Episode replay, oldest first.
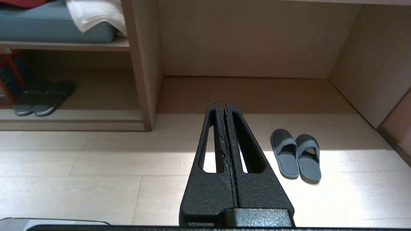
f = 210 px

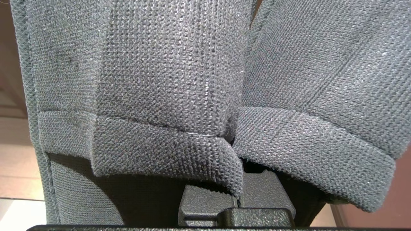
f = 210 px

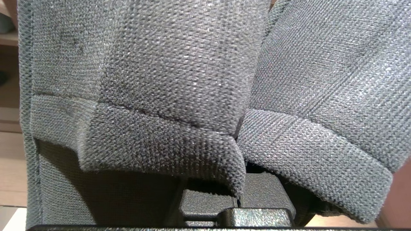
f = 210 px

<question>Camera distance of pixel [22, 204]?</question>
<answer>26.8 inches</answer>
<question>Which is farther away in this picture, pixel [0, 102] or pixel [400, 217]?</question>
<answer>pixel [0, 102]</answer>
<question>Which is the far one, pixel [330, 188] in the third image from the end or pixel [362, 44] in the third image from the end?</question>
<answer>pixel [362, 44] in the third image from the end</answer>
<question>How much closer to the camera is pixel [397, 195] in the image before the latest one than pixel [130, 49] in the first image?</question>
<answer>9.0 inches</answer>
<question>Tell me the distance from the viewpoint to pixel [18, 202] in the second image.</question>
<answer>17.1 inches</answer>
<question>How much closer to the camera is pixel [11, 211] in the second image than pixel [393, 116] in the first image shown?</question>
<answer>23.1 inches</answer>
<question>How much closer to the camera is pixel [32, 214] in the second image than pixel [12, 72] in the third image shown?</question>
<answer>24.9 inches</answer>
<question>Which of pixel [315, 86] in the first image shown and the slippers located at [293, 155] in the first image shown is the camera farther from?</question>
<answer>pixel [315, 86] in the first image shown</answer>
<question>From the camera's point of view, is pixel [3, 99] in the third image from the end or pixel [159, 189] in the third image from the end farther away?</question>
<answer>pixel [3, 99] in the third image from the end</answer>
